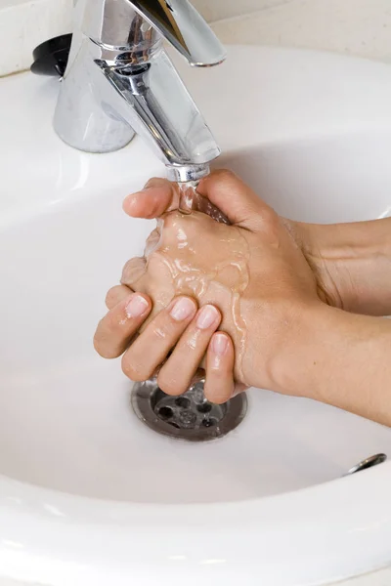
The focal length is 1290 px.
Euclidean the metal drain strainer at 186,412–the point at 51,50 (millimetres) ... 231
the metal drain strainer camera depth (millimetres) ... 785
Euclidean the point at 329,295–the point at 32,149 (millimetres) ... 196
